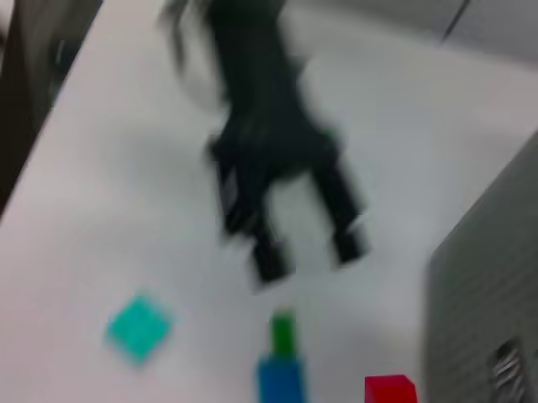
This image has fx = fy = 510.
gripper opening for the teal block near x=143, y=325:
4 centimetres.
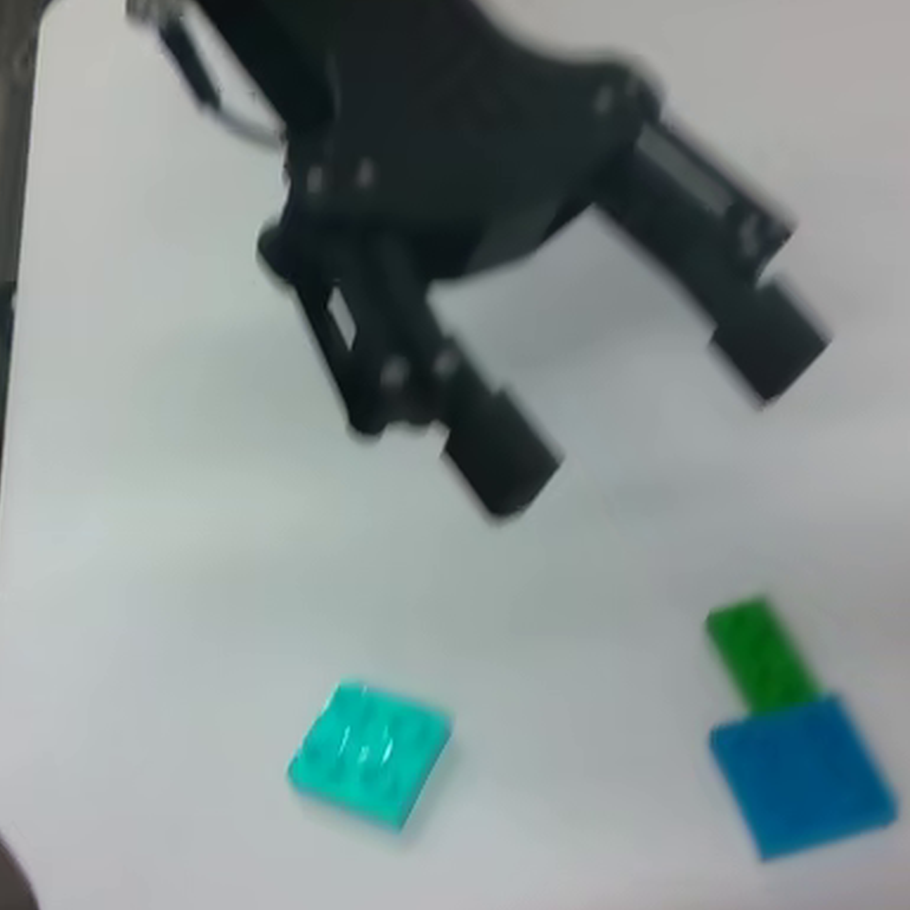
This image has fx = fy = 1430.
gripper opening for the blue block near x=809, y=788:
3 centimetres.
